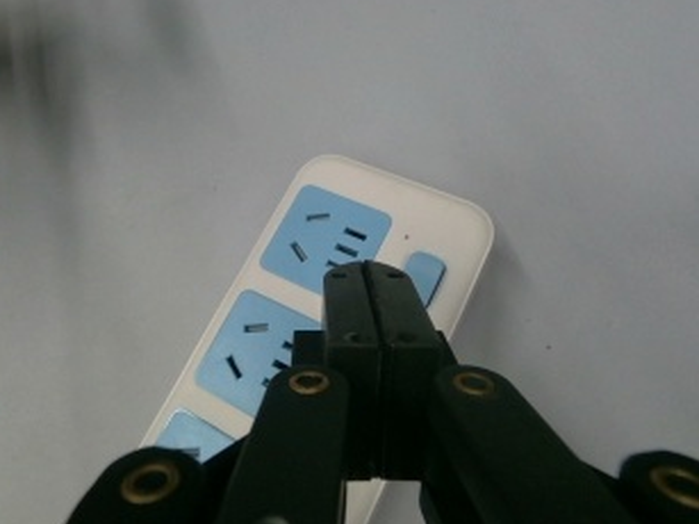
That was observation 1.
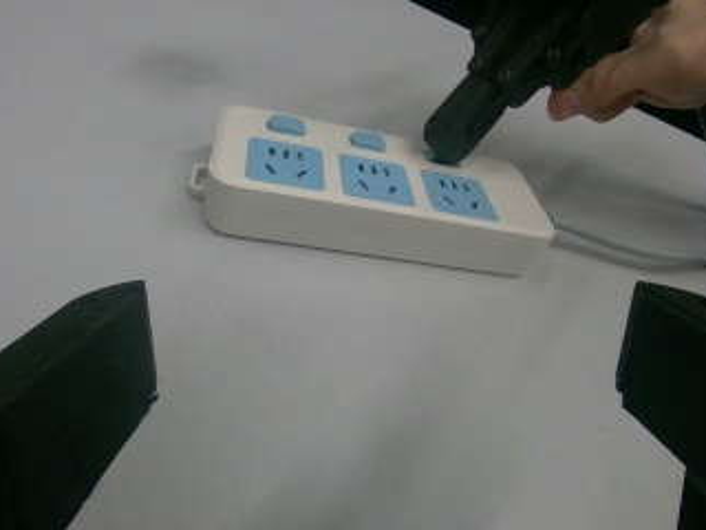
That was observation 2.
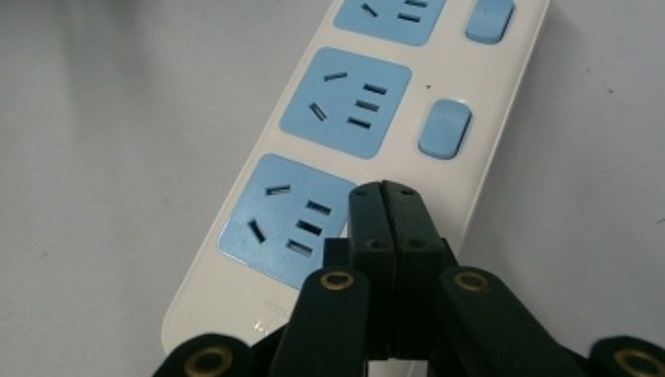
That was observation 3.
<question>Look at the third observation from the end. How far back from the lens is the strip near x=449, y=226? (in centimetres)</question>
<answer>around 16.1 cm</answer>
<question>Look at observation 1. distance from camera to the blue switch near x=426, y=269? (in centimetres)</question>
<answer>around 15.5 cm</answer>
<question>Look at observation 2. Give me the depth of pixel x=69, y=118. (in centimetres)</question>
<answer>around 24.3 cm</answer>
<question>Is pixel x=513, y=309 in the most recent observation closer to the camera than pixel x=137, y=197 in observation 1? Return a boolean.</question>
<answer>true</answer>
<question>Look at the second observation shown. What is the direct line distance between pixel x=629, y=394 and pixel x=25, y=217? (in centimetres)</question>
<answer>around 21.3 cm</answer>
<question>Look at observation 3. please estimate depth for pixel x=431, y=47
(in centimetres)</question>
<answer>around 12.8 cm</answer>
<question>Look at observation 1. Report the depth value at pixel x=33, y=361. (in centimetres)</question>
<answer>around 19.0 cm</answer>
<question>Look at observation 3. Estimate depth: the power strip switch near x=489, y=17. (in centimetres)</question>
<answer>around 12.6 cm</answer>
